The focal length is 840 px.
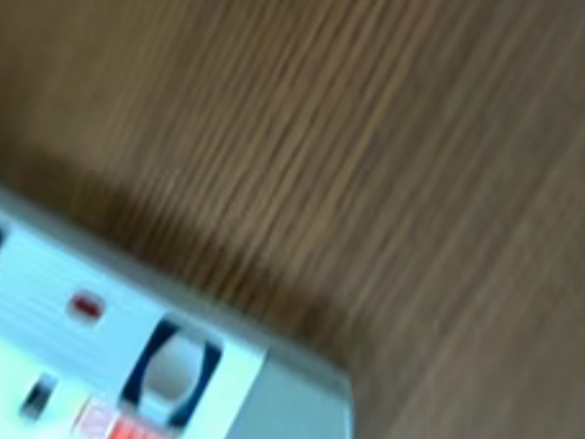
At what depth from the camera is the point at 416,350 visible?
200 mm

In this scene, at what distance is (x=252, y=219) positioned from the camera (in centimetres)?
19.8

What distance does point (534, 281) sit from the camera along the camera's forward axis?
7.72 inches

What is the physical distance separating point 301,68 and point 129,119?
1.68 inches

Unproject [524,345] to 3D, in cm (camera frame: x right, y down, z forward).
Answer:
(5.4, 2.9, 19.9)

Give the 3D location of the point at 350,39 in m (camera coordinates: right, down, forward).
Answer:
(0.013, -0.042, 0.190)

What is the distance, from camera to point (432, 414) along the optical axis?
0.202 m

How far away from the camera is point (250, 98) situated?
0.635 feet

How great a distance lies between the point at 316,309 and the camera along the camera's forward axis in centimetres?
20.0

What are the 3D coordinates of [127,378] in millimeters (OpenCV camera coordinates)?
(-36, 34, 181)

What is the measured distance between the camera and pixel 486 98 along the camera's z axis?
19.0 centimetres

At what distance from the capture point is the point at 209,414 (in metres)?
0.182

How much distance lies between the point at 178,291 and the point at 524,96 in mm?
91

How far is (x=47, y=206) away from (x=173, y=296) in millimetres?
40

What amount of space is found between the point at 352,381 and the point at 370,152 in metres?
0.054

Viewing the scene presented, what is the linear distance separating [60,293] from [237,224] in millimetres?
44

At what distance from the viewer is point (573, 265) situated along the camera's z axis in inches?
7.68

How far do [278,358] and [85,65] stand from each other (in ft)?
0.268
